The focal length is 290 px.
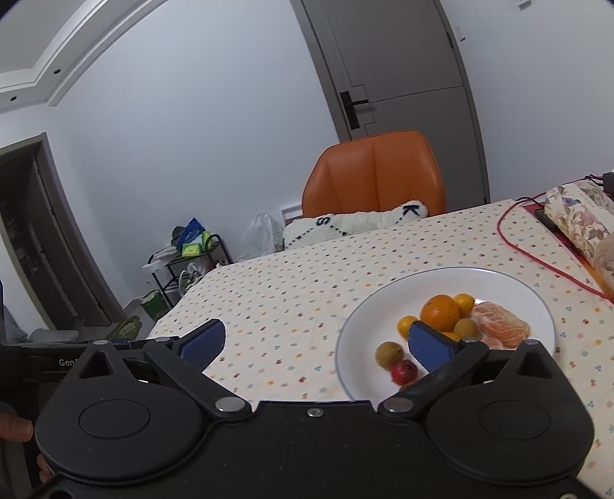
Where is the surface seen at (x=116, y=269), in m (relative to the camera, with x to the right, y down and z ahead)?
(-1.959, 0.148, 2.336)

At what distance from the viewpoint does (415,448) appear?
0.042 meters

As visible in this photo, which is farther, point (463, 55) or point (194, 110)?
point (194, 110)

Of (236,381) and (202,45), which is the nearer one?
(236,381)

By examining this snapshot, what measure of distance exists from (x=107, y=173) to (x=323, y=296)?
7.909ft

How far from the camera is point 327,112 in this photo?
61.69 inches

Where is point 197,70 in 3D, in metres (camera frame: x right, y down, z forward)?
(-0.777, -1.209, 1.493)

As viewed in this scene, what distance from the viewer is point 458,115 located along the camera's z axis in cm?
144.1

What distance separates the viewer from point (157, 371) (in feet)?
0.234

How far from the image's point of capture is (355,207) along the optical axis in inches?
36.05

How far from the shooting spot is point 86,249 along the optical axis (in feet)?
6.755

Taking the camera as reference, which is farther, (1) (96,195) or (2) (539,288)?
(1) (96,195)

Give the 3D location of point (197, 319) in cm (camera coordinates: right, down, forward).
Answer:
(-21.1, 11.6, 47.3)

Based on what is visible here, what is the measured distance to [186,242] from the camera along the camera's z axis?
1.910 m

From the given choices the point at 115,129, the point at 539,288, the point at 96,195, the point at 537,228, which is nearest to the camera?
the point at 539,288

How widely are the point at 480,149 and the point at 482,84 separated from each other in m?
0.441

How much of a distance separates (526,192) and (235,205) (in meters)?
1.782

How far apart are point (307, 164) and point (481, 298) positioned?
159.3 centimetres

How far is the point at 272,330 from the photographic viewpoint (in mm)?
383

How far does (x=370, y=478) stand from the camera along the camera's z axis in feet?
0.119

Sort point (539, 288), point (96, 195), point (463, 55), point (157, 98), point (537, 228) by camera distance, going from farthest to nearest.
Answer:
point (96, 195)
point (157, 98)
point (463, 55)
point (537, 228)
point (539, 288)

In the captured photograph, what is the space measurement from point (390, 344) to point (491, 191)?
1740 millimetres

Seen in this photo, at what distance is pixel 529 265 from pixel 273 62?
1.727 meters
